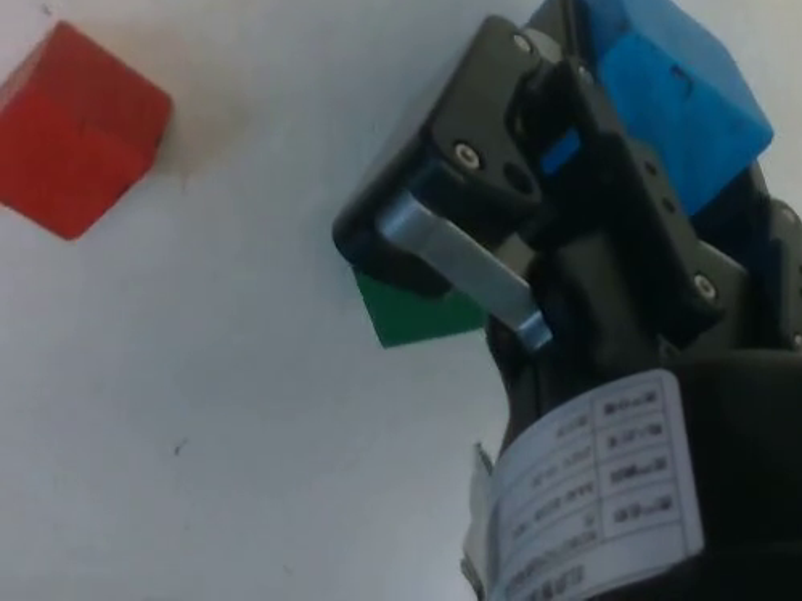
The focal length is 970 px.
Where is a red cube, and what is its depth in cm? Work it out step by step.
Position in the image: (84, 119)
Endpoints: (16, 209), (121, 62)
Apparent size = √((121 − 16)² + (209 − 62)²) = 181 px
True size ≈ 6.5 cm
Distance from the camera = focal length × true size / apparent size = 970 × 6.5 / 181 = 34.8 cm
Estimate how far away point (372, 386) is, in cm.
49.9
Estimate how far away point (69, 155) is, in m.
0.339
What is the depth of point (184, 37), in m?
0.369
